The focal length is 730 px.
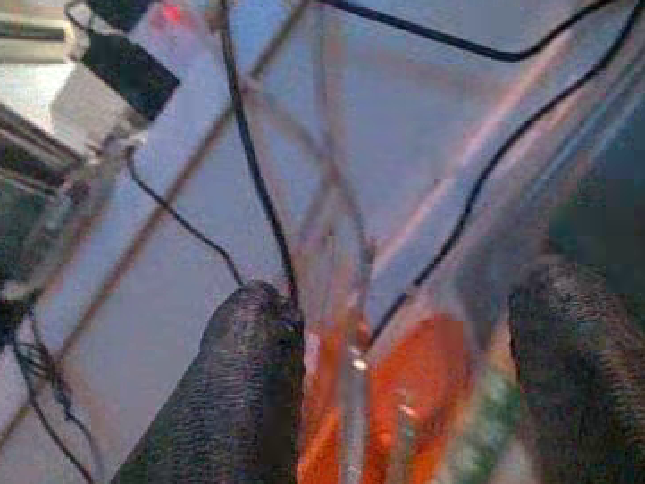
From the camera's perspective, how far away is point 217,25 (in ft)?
1.619

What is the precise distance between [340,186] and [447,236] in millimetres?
87

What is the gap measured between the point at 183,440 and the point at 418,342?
36.1cm

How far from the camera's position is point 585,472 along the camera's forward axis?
0.240 ft

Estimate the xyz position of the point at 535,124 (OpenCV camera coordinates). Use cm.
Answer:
(14.9, -8.2, 49.8)

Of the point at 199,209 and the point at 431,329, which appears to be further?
the point at 199,209

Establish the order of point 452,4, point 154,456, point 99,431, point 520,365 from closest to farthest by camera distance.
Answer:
1. point 154,456
2. point 520,365
3. point 452,4
4. point 99,431

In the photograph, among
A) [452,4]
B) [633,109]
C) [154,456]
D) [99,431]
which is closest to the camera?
[154,456]

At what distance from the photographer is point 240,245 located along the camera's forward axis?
531 millimetres

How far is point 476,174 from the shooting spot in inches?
20.39

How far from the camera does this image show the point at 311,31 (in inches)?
19.76

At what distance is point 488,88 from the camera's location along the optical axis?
0.507 m

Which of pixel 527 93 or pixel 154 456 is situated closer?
pixel 154 456

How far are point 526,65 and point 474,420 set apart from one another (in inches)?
16.80

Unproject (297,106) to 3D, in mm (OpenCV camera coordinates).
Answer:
(-18, -96, 515)

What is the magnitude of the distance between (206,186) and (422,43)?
18.5 centimetres

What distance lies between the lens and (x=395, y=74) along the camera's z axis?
1.667ft

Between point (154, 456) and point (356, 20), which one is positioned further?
point (356, 20)

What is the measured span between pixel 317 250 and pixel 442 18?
0.609ft

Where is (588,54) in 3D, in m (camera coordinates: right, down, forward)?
(0.181, -0.127, 0.482)

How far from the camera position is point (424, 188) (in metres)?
0.532

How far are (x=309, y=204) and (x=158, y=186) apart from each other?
11.0cm

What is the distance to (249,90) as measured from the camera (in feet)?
1.645
